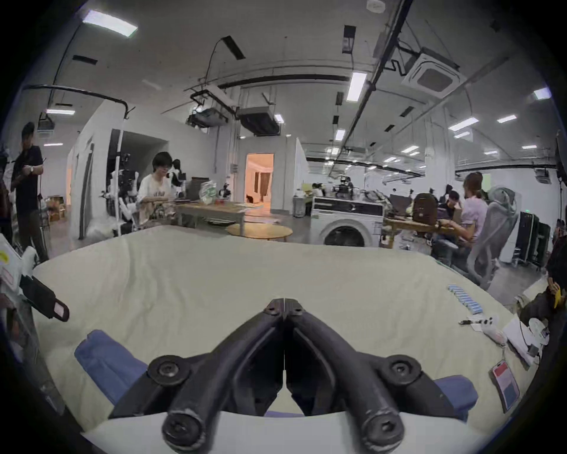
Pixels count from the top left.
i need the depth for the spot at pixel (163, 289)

roughly 0.389m

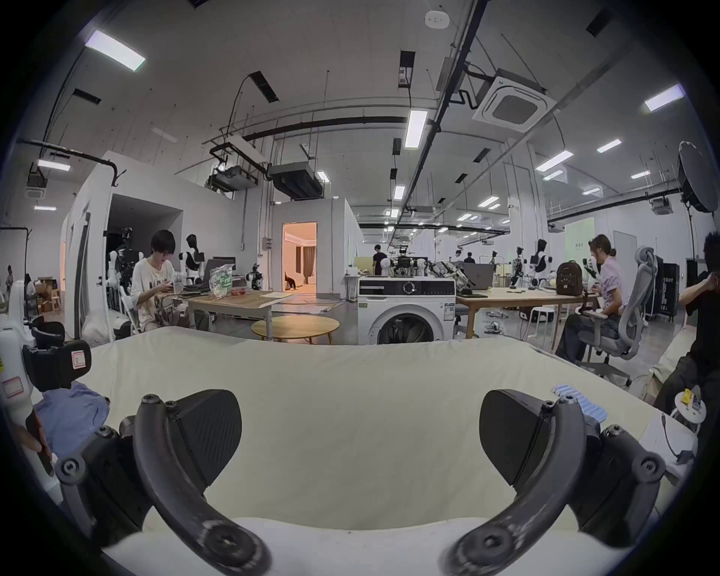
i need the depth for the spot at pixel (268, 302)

roughly 1.058m

